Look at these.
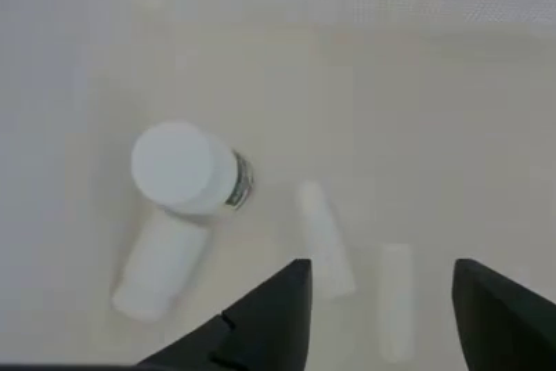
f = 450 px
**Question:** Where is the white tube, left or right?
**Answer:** Left

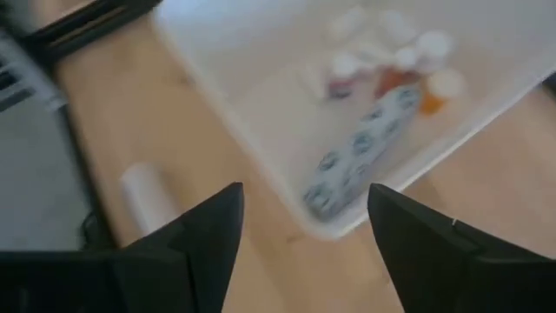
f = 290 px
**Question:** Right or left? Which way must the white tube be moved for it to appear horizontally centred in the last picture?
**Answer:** Right

